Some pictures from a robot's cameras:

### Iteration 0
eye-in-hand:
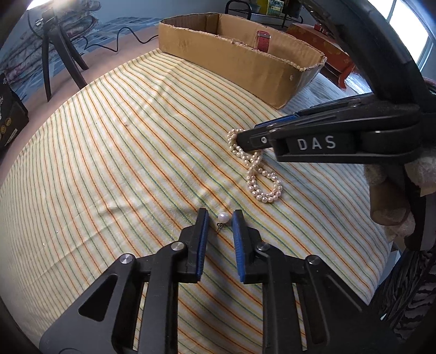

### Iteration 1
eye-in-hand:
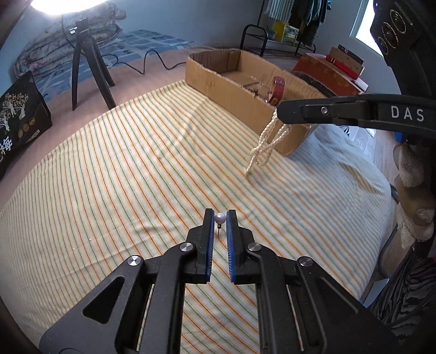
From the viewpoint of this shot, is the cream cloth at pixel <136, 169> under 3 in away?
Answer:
No
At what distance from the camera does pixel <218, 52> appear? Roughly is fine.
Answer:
12 in
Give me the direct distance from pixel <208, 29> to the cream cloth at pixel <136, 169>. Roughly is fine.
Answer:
76 in
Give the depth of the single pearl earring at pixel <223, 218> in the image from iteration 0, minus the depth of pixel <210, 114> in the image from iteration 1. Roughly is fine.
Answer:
-6 in
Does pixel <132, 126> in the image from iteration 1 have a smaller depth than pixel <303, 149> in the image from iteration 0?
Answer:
No
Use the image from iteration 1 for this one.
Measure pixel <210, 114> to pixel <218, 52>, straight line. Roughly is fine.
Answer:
7 in
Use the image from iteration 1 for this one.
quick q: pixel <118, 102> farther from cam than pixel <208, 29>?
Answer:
No
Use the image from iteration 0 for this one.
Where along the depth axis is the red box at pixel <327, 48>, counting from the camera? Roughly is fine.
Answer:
36 in
